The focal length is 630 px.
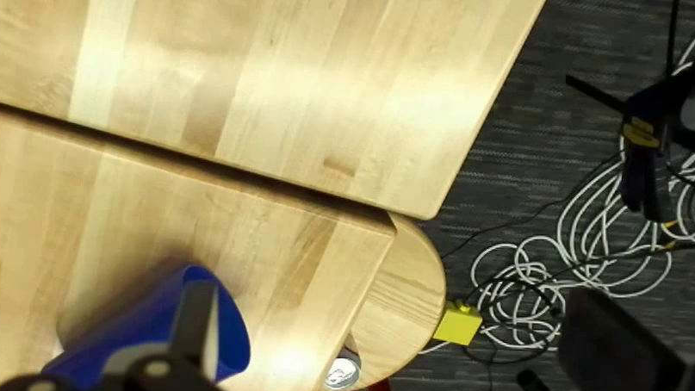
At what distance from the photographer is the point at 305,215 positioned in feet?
1.581

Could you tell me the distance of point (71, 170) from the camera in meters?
0.434

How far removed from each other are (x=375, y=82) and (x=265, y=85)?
0.076 meters

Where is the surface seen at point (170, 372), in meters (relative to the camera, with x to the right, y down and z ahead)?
(-0.031, 0.031, 0.108)

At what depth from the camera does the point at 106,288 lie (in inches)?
18.81

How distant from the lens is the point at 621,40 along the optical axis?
1560mm

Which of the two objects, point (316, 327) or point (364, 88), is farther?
point (316, 327)

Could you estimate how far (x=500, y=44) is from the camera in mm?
456

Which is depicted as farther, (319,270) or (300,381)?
(300,381)

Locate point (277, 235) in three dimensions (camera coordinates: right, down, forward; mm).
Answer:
(-54, 31, 485)

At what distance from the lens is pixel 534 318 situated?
6.199 feet

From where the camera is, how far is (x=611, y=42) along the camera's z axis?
5.108 ft

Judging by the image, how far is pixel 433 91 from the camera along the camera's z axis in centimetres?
46.1

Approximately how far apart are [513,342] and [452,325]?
0.911ft

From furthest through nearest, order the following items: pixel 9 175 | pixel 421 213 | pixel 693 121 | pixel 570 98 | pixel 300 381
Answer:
pixel 570 98, pixel 693 121, pixel 300 381, pixel 421 213, pixel 9 175

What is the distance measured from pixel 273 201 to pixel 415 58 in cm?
14.3

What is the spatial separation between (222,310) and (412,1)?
25.9 cm

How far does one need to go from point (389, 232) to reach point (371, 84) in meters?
0.121

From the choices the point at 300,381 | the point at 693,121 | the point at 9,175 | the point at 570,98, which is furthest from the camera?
the point at 570,98

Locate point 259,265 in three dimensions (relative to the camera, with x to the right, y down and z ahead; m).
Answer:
(-0.070, 0.056, 0.493)

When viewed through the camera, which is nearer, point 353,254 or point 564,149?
point 353,254

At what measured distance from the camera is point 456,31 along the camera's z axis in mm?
446

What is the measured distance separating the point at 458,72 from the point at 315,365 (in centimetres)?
26.8
